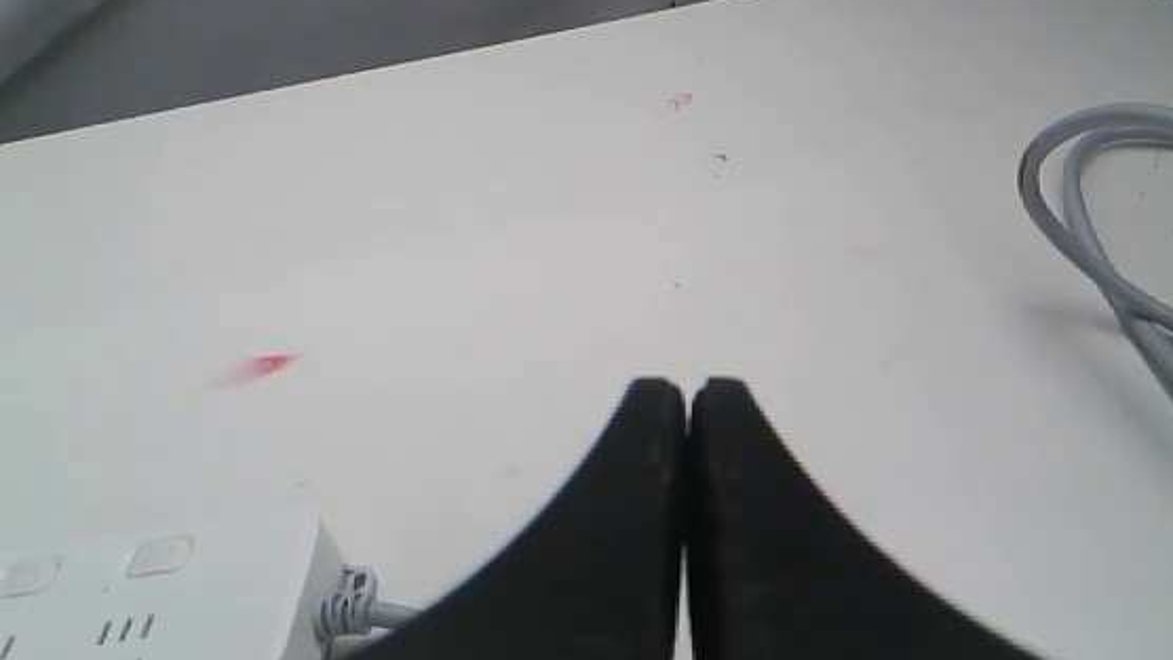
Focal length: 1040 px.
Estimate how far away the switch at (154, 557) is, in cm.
31.9
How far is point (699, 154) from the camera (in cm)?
51.9
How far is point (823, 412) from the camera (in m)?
0.36
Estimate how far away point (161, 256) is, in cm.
52.2
